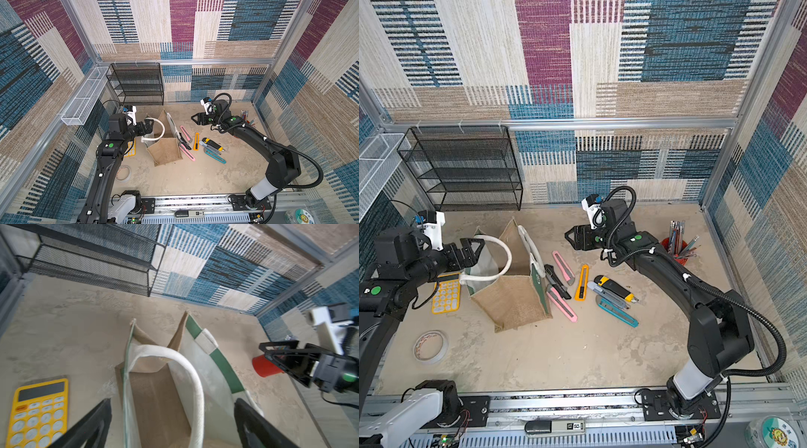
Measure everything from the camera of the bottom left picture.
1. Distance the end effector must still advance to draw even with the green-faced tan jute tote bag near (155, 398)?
18.1 cm
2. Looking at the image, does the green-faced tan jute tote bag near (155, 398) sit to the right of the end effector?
no
